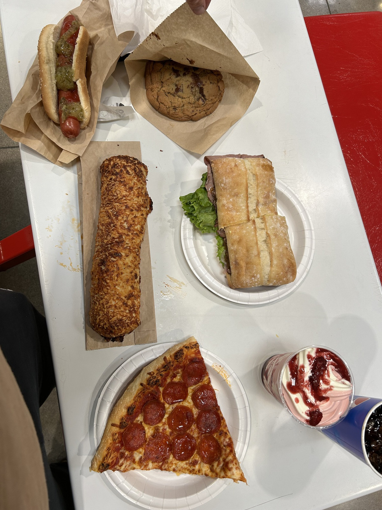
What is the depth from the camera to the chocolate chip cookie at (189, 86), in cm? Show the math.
Edge pixels: (145, 88), (224, 88)
Real size across the line of sight: about 13.2 cm
Size in pixels = 224 - 145 = 79 px
Focal length: about 410 px
Distance from the camera = focal length * real size / size in pixels = 410 * 13.2 / 79 = 68.5 cm
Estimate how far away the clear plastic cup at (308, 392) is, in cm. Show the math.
Edge pixels: (262, 383), (353, 383)
Real size across the line of sight: about 13.1 cm
Size in pixels = 353 - 262 = 91 px
Distance from the camera = focal length * real size / size in pixels = 410 * 13.1 / 91 = 59.0 cm
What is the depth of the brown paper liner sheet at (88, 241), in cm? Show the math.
Edge pixels: (111, 141), (120, 346)
Real size across the line of sight: about 33.2 cm
Size in pixels = sqrt((120 - 111)^2 + (346 - 141)^2) = 205 px
Distance from the camera = focal length * real size / size in pixels = 410 * 33.2 / 205 = 66.4 cm
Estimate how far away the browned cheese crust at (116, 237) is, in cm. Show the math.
Edge pixels: (128, 155), (110, 341)
Real size across the line of sight: about 29.0 cm
Size in pixels = sqrt((128 - 110)^2 + (341 - 155)^2) = 187 px
Distance from the camera = focal length * real size / size in pixels = 410 * 29.0 / 187 = 63.6 cm
